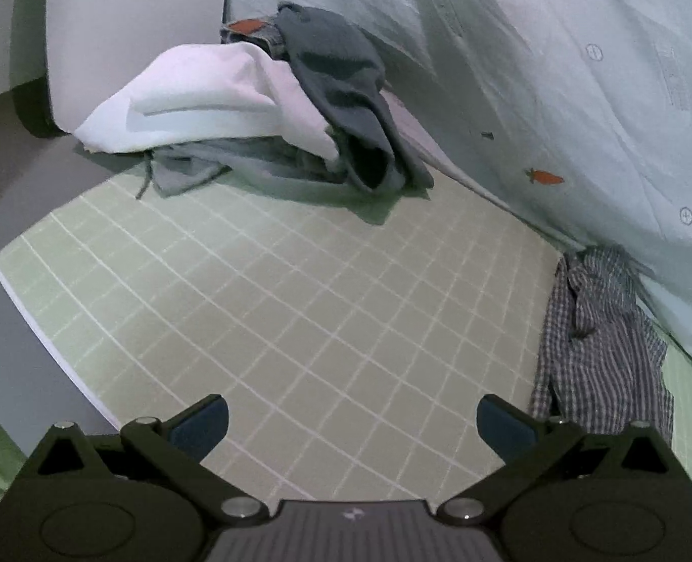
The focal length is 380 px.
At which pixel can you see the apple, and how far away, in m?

not in this picture

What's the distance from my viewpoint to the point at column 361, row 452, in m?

0.283

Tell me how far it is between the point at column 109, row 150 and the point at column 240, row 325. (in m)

0.316

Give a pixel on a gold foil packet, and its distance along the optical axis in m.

not in view

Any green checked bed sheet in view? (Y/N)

Y

